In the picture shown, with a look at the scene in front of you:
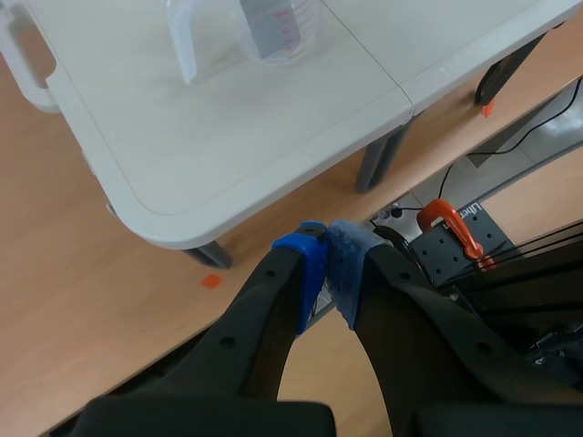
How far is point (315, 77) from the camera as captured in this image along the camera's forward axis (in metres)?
0.334

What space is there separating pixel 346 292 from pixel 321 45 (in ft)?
0.979

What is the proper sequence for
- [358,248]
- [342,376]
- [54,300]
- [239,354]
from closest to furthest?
[239,354] < [358,248] < [342,376] < [54,300]

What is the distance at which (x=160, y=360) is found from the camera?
513 mm

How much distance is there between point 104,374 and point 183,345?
107 millimetres

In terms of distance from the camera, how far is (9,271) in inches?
20.37

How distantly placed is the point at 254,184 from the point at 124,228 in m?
0.319

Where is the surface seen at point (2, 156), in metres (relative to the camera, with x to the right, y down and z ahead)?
(-0.469, -0.111, 0.569)

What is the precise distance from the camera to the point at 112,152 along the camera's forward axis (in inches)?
12.17

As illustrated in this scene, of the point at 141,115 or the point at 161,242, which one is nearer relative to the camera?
the point at 161,242

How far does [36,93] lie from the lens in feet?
1.117

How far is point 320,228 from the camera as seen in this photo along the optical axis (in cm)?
12.4

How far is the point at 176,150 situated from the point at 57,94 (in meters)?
0.124

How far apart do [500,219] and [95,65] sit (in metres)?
0.538

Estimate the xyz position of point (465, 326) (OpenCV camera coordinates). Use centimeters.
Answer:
(3.4, 2.0, 7.2)

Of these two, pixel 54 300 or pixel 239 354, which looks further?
pixel 54 300

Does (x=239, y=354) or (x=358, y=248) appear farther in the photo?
(x=358, y=248)

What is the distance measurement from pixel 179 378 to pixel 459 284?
426 mm

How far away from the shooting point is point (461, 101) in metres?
0.585

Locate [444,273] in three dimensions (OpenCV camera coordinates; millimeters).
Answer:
(206, 66, 490)

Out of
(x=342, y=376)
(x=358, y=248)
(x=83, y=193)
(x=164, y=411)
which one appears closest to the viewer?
(x=164, y=411)

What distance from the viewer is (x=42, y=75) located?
1.131ft

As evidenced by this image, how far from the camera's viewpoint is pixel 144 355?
0.486m
